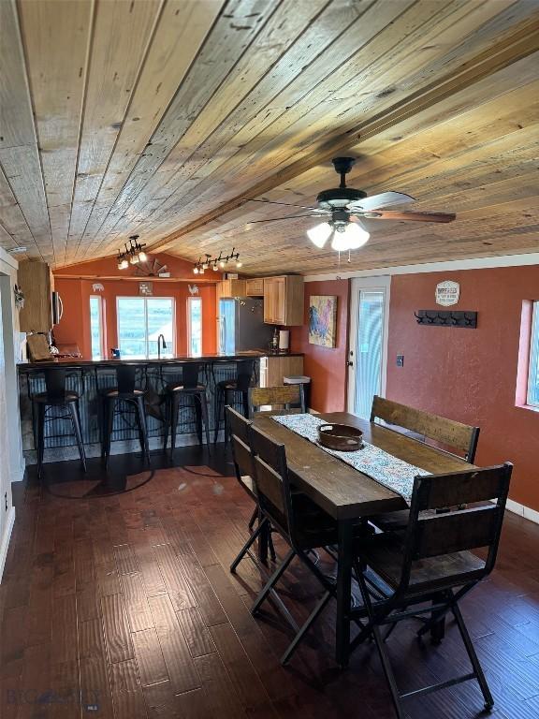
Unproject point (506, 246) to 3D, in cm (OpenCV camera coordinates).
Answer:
(176, -83, 352)

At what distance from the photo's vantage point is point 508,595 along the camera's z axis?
2.65 meters

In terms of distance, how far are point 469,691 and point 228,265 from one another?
19.8 feet

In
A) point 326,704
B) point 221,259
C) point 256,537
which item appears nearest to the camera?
point 326,704

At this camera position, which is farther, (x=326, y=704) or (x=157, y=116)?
(x=326, y=704)

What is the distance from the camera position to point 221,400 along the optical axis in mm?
5355

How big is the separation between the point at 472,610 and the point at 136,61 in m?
2.84

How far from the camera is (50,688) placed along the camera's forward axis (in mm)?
1983

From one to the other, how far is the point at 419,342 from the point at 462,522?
3013 millimetres

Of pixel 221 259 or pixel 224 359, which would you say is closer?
pixel 224 359

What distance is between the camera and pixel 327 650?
7.33 ft

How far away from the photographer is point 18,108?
1.20 meters

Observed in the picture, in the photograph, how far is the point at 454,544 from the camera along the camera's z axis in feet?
6.06

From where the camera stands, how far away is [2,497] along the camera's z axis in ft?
9.89

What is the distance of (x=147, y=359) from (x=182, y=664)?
3211 mm

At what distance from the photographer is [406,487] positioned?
209cm

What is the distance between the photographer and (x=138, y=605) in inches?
99.6

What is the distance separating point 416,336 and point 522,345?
3.83 feet

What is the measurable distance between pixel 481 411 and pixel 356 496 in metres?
2.41

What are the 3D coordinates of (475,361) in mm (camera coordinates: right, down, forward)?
(1741, 20, 4008)

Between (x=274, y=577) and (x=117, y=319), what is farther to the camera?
(x=117, y=319)

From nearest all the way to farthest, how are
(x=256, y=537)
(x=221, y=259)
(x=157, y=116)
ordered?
1. (x=157, y=116)
2. (x=256, y=537)
3. (x=221, y=259)

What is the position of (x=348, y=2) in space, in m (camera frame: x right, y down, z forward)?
(0.17, -0.77, 1.03)
